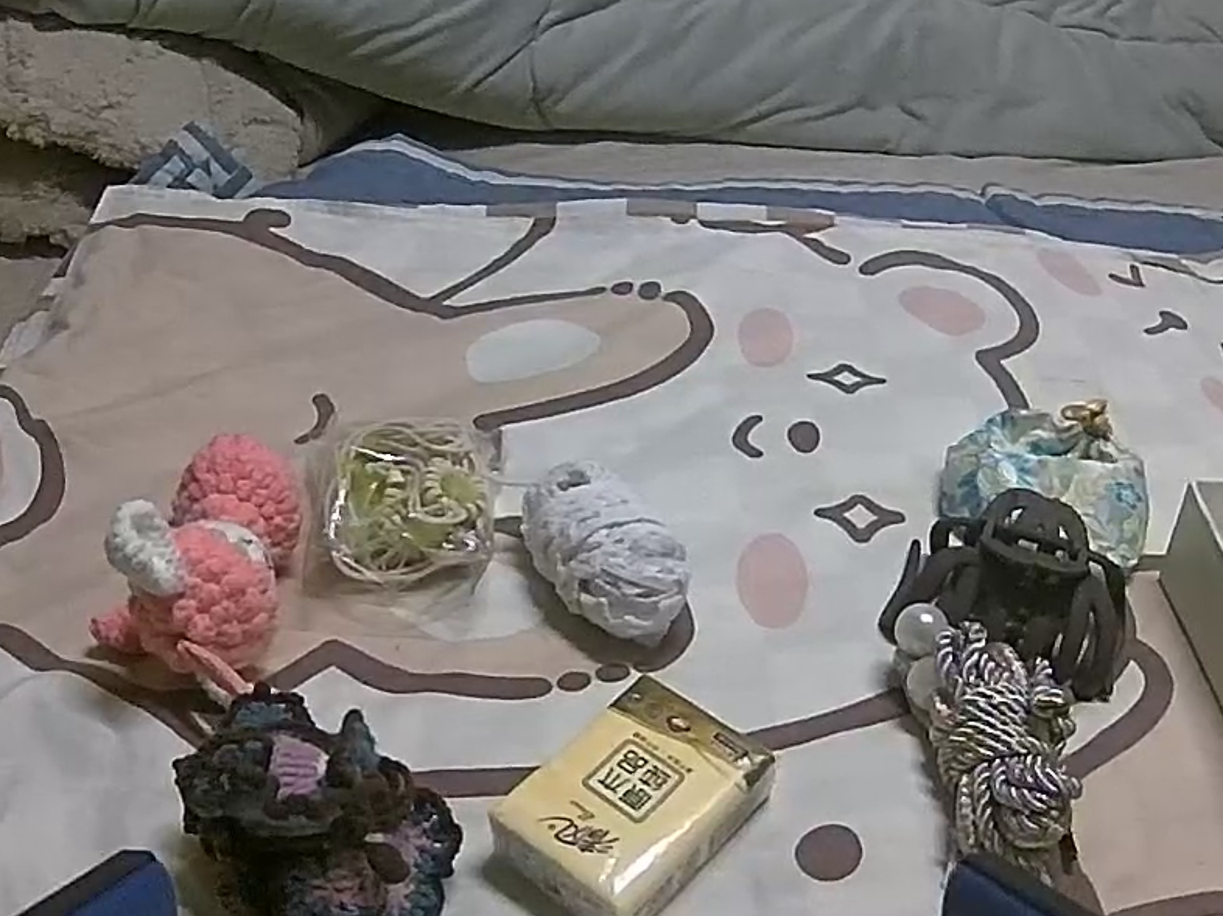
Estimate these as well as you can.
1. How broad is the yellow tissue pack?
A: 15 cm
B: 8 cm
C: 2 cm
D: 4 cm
B
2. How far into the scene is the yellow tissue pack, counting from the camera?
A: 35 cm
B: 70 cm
A
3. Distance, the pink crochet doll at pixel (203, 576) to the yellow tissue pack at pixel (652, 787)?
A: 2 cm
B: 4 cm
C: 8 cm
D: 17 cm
D
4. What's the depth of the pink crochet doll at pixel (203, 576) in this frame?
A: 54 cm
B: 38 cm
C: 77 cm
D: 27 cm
B
